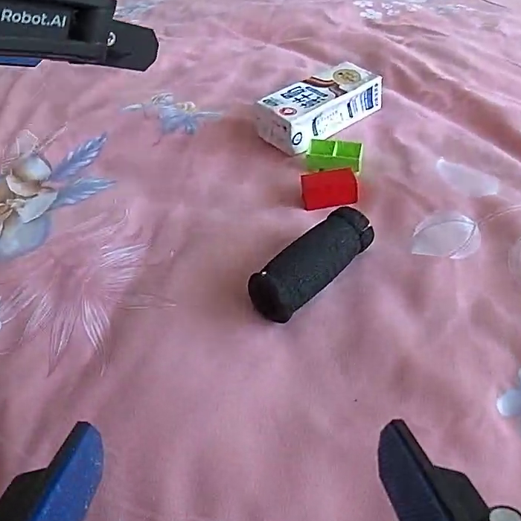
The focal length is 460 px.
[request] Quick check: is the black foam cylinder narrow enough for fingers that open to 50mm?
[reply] yes
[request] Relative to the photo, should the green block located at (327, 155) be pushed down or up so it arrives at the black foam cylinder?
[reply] down
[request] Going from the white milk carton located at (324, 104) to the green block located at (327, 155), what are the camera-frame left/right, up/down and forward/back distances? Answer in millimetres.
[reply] right: 1 / down: 47 / forward: 2
